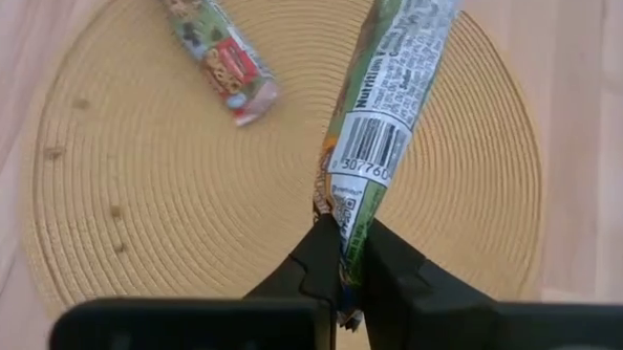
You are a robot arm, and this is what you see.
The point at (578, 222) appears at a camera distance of 27.6 centimeters.
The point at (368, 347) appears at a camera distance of 22.4 centimeters.
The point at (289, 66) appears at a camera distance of 25.0 centimeters.
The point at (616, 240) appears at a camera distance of 28.1 centimeters.
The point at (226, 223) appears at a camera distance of 22.1 centimeters.
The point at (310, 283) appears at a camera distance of 6.3 centimeters.
